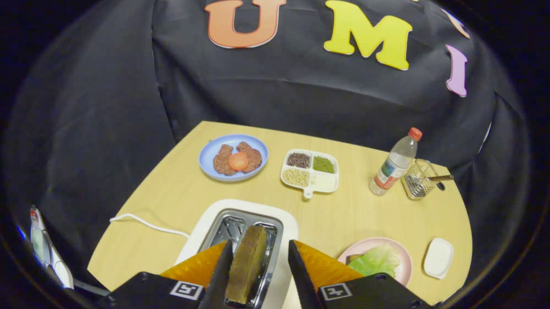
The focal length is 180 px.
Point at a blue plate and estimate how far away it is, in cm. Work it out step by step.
Pixel: (231, 140)
Edges: (198, 158), (267, 158)
Size in pixels = 267 − 198 = 69 px
Actual size ≈ 20.2 cm
Depth = focal length × actual size / size in pixels = 180 × 20.2 / 69 = 52.7 cm
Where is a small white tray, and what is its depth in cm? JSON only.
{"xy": [323, 181], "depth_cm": 45.7}
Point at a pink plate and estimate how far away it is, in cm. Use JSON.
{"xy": [358, 249], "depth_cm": 29.6}
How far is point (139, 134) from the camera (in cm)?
63.1
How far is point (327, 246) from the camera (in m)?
0.325
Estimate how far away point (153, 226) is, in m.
0.324
